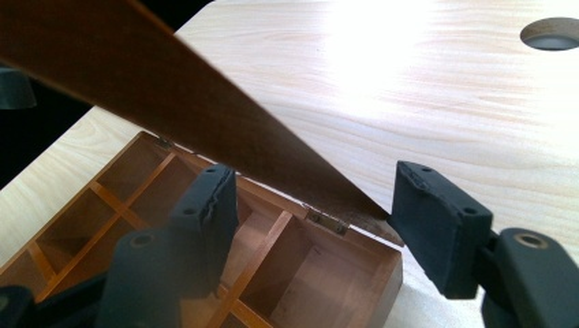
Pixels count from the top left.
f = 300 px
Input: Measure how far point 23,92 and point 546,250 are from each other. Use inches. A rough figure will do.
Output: 10 in.
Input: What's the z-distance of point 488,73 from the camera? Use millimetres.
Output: 260 mm.
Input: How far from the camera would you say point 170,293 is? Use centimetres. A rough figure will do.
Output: 5 cm.
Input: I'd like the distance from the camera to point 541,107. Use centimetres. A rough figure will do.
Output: 22 cm.
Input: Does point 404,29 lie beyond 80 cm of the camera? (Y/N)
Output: N.
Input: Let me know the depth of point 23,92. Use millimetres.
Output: 175 mm.
